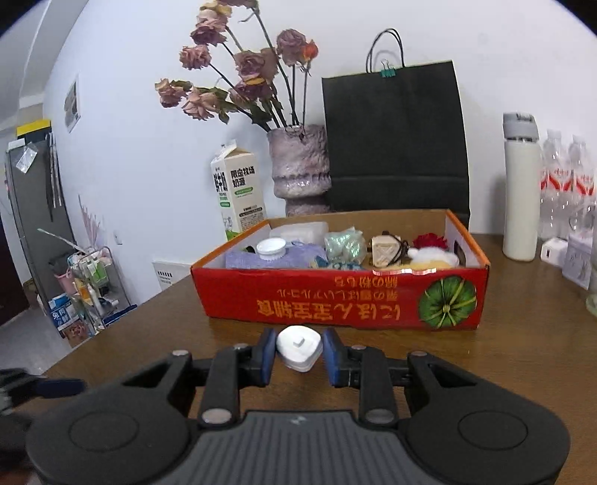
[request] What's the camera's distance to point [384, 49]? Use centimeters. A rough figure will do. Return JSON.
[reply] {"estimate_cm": 42}
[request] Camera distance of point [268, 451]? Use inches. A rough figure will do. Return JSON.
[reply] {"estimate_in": 2}
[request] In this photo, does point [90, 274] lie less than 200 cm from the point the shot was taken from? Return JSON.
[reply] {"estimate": true}
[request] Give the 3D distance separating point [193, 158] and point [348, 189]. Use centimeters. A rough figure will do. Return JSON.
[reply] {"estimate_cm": 58}
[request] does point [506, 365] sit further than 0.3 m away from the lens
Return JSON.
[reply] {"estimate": false}
